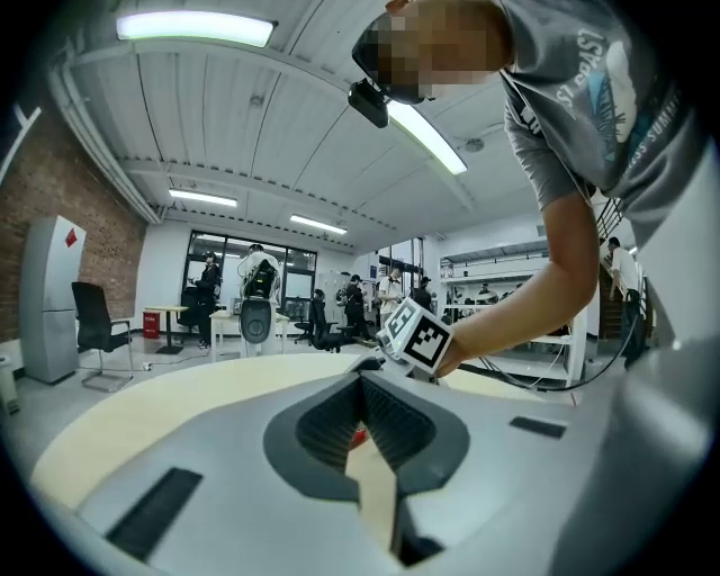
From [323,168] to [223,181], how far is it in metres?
1.662

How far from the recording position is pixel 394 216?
3.666 m

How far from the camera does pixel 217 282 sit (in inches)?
105.60

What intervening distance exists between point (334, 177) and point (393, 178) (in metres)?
0.942

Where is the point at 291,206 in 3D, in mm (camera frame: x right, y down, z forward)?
(-1453, -1725, 3293)

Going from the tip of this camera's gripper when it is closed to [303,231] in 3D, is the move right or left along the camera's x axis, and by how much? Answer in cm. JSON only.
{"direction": "left", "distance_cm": 164.3}

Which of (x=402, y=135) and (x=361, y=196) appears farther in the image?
(x=361, y=196)

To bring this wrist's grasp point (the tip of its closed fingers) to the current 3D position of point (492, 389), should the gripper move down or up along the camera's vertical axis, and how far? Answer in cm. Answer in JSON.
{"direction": "down", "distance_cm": 26.9}

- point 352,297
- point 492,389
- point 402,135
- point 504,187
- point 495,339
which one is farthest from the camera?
point 352,297

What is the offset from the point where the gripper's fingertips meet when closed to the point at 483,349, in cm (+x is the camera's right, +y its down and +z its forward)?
(16.7, 3.6, 9.0)

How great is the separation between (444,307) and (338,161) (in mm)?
2875

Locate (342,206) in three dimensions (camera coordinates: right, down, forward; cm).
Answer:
(-35.8, -168.4, 333.9)

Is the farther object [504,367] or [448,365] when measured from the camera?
[504,367]

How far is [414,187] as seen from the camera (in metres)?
2.574

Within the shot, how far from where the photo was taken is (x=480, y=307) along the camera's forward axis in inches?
87.54

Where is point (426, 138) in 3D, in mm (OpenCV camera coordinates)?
(672, -1478, 1302)

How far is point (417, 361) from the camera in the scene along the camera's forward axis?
19.3 cm

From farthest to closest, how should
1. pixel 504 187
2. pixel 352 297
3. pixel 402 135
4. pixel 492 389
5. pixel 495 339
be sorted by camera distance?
pixel 352 297 > pixel 504 187 > pixel 402 135 > pixel 492 389 > pixel 495 339

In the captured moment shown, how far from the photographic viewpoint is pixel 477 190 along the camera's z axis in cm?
237.3

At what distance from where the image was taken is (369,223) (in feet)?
13.191

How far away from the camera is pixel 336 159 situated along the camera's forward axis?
206.1 centimetres

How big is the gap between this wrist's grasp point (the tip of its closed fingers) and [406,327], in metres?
0.107

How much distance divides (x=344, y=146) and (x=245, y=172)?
5.541 ft

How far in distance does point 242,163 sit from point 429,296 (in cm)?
320.2

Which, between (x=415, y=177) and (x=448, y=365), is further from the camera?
(x=415, y=177)

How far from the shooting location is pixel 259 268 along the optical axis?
64.08 inches

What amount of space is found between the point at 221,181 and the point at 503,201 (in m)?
4.903
